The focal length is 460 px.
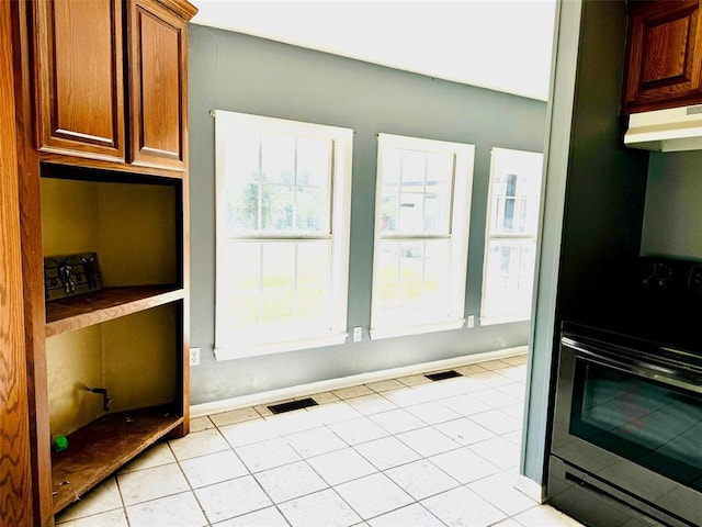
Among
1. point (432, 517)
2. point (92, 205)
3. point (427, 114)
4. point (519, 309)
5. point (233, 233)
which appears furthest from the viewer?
point (519, 309)

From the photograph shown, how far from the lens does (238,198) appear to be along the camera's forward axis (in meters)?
3.09

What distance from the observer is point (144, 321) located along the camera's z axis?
2.81 metres

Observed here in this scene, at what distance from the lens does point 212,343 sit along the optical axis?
3.04 m

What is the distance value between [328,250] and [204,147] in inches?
44.7

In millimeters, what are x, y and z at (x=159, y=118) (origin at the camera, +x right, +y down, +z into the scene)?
(-960, -729, 2305)

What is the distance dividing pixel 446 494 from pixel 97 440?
1817mm

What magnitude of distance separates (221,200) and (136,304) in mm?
914

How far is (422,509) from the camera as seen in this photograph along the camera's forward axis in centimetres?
215

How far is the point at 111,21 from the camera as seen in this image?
6.43 ft

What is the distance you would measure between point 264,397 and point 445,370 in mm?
1665

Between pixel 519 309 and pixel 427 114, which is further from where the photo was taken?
pixel 519 309

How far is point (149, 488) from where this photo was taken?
2232 mm

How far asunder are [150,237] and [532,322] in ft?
7.33

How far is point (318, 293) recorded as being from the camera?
11.4 feet

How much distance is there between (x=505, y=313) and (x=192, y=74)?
3.40m

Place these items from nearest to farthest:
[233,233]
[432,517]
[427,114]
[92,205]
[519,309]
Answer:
[432,517]
[92,205]
[233,233]
[427,114]
[519,309]

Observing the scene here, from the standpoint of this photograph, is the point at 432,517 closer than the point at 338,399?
Yes

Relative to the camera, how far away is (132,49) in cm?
208

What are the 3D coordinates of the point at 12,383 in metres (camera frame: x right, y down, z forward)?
(-1.22, 0.43, 1.66)

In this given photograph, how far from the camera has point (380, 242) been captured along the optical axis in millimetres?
3645

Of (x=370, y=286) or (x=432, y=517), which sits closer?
(x=432, y=517)

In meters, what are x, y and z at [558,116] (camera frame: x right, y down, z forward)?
(0.96, -0.67, 2.11)
